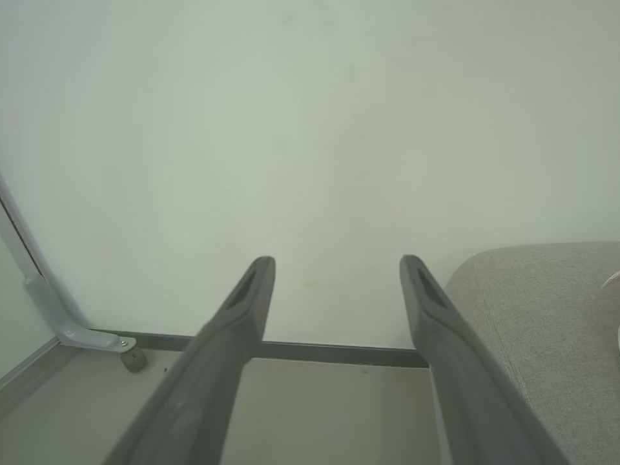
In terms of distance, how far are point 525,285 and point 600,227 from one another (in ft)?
0.780

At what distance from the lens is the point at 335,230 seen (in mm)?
549

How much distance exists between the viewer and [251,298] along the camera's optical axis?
9.2 centimetres

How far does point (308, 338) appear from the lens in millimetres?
681

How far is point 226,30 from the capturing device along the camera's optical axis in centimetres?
46.5

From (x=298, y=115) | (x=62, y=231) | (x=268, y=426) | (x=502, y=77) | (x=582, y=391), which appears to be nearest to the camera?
(x=582, y=391)

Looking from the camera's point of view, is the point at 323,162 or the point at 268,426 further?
the point at 268,426

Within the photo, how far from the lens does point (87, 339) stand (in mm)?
769

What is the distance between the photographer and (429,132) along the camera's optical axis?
0.440m

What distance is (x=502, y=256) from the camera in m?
0.390

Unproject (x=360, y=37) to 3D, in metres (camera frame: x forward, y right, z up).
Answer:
(0.419, 0.067, 0.256)

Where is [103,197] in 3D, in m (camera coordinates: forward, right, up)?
(0.654, -0.393, 0.067)

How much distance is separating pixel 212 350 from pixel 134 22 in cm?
58.5

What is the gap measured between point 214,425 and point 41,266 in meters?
0.929

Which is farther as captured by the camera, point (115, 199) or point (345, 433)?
point (115, 199)

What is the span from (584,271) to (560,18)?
30.2cm

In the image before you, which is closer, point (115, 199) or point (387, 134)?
point (387, 134)

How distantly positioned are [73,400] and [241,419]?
0.397 m

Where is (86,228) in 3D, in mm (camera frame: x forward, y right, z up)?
(701, -459, 8)

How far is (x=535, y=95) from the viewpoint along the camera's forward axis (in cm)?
38.2

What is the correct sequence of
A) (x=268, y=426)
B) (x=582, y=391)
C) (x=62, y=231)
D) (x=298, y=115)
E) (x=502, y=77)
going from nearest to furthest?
(x=582, y=391) < (x=502, y=77) < (x=298, y=115) < (x=268, y=426) < (x=62, y=231)

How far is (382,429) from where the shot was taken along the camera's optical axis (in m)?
0.530

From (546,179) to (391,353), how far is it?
437mm
